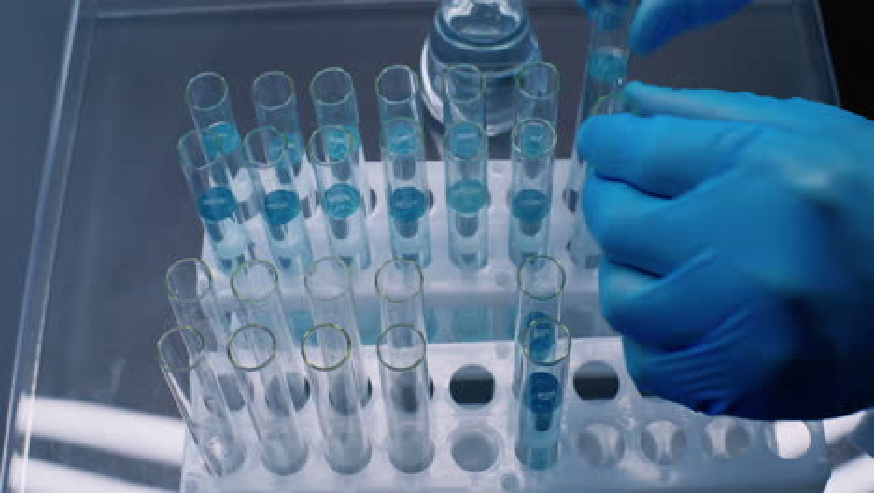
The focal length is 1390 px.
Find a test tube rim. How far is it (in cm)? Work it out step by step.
Location: (553, 262)
Opposite edges: (516, 273), (566, 281)
Span in pixels = √((566 − 516)² + (281 − 273)²) = 51 px
True span ≈ 1.6 cm
Distance = focal length × true span ÷ span in pixels = 1390 × 1.6 ÷ 51 = 43.6 cm
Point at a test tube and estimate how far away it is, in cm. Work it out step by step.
Location: (542, 391)
Opposite edges: (536, 467), (548, 318)
Span in pixels = √((548 − 536)² + (467 − 318)²) = 149 px
True span ≈ 4.6 cm
Distance = focal length × true span ÷ span in pixels = 1390 × 4.6 ÷ 149 = 42.9 cm
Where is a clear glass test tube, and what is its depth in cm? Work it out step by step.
Location: (267, 398)
Opposite edges: (247, 325), (290, 473)
Span in pixels = √((290 − 247)² + (473 − 325)²) = 154 px
True span ≈ 4.9 cm
Distance = focal length × true span ÷ span in pixels = 1390 × 4.9 ÷ 154 = 44.2 cm
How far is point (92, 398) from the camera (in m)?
0.508
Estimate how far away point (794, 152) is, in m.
0.397
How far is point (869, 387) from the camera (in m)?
0.411
